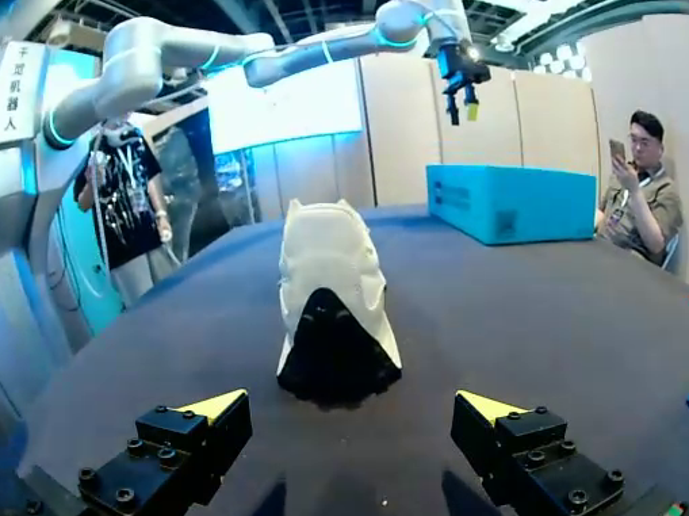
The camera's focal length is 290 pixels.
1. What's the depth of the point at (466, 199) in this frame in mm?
About 521 mm.
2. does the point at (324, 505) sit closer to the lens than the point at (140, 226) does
Yes.
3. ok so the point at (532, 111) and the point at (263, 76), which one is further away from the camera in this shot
The point at (532, 111).
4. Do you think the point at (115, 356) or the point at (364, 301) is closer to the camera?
The point at (364, 301).
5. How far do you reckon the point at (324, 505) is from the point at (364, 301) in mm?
About 119 mm.
